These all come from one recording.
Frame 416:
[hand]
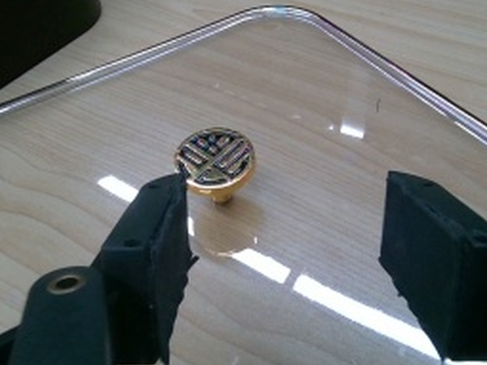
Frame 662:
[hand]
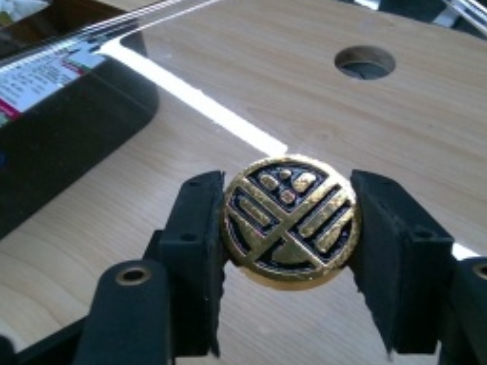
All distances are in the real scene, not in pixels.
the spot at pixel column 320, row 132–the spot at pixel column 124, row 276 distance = 23.8 centimetres
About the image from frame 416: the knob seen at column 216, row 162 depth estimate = 16.3 centimetres
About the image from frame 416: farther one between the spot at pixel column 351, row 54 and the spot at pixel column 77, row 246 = The spot at pixel column 351, row 54
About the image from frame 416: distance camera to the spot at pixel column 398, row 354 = 14.2 centimetres
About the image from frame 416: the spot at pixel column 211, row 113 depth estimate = 22.6 centimetres
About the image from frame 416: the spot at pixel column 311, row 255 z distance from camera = 16.8 centimetres
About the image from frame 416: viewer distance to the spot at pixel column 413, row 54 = 24.6 centimetres
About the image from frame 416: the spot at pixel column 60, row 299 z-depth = 6.3 centimetres
